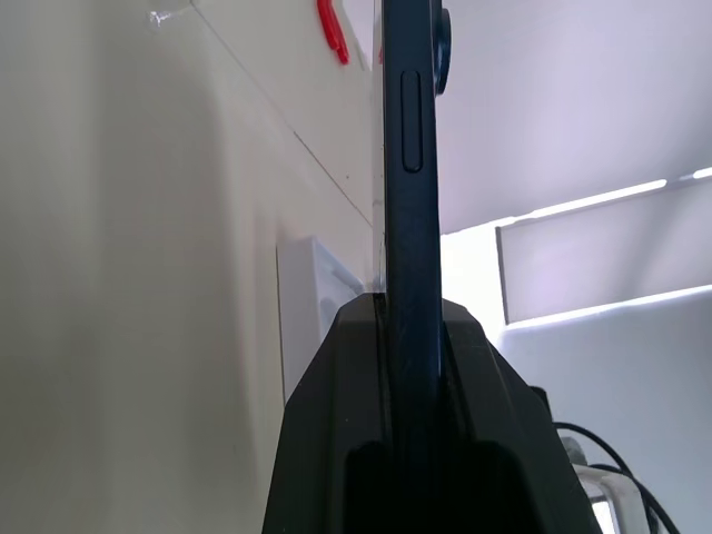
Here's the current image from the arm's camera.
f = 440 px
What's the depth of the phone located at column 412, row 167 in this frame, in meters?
0.073 meters
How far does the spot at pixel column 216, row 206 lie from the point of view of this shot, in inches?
7.8 inches
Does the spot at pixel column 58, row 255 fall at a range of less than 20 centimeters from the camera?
yes
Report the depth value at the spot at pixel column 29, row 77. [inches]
4.7 inches
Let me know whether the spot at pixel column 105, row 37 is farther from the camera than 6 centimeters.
yes
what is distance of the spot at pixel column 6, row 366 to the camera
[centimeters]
9.4 centimeters
